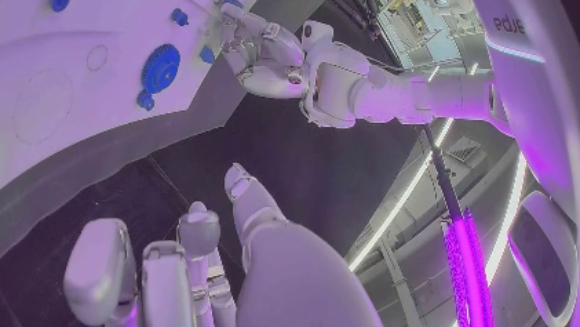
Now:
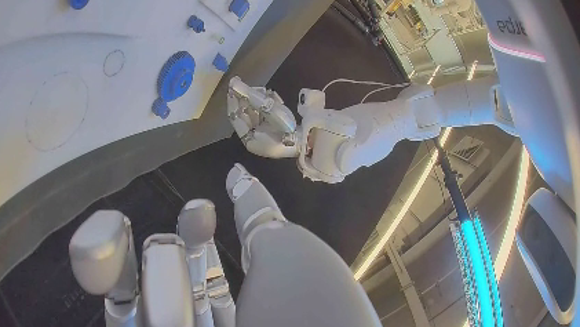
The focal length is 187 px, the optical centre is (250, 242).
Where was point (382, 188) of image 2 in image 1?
[375, 183]
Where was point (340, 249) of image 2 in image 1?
[336, 243]
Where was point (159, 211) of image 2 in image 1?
[152, 201]
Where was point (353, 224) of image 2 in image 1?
[345, 217]
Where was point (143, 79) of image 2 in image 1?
[128, 72]
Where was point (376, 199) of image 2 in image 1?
[370, 194]
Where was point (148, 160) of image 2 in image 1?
[136, 149]
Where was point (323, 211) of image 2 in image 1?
[315, 204]
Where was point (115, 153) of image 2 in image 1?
[102, 143]
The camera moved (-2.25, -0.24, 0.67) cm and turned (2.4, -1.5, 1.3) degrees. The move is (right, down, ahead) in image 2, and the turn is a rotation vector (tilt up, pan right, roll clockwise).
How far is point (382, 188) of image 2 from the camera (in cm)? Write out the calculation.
Same point in image 1: (375, 183)
Lens distortion: too large to triangulate
Depth by eye ≈ 115.7 cm
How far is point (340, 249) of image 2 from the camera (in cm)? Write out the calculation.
Same point in image 1: (336, 243)
Lens distortion: too large to triangulate
Depth by eye ≈ 124.3 cm
